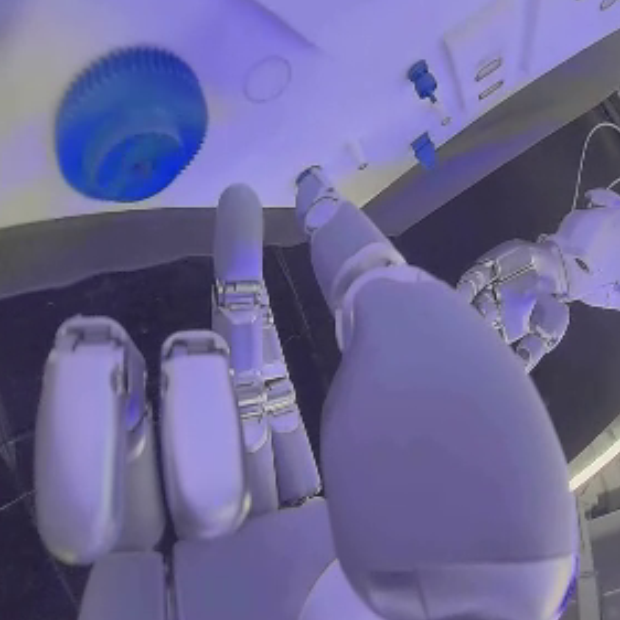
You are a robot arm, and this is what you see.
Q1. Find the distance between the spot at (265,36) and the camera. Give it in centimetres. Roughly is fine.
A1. 10cm.

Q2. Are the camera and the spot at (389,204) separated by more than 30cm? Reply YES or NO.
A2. YES.

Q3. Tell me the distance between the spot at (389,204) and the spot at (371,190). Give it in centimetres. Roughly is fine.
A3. 11cm.

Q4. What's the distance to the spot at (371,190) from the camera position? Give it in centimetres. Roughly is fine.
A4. 33cm.

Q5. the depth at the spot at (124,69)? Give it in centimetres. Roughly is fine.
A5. 7cm.

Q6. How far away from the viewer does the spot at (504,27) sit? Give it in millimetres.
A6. 130mm.

